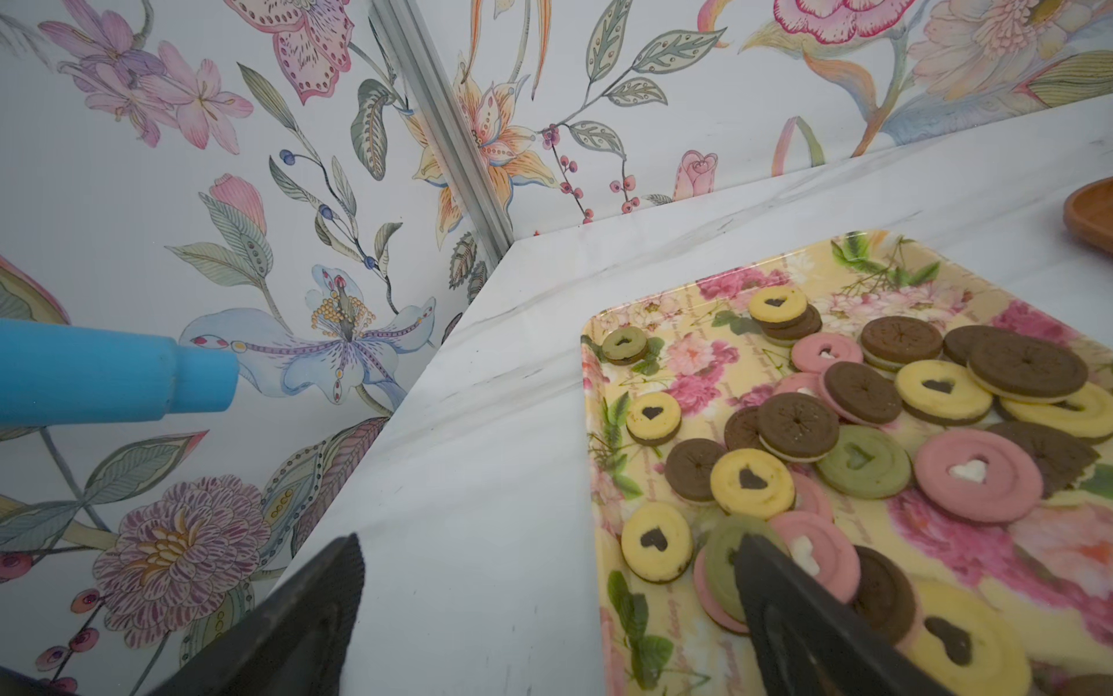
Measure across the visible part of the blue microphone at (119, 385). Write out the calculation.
True size ≈ 3.2 cm
Edges: (119, 332), (119, 422)
Size in the image = 422 - 332 = 90 px
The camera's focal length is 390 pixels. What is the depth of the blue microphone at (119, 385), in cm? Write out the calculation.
Distance = focal length × true size / size in the image = 390 × 3.2 / 90 = 13.9 cm
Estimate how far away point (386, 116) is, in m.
0.438
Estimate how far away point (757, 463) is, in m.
0.159
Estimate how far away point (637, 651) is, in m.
0.140
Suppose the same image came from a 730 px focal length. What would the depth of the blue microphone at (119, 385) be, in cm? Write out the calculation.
Distance = focal length × true size / size in the image = 730 × 3.2 / 90 = 26.0 cm
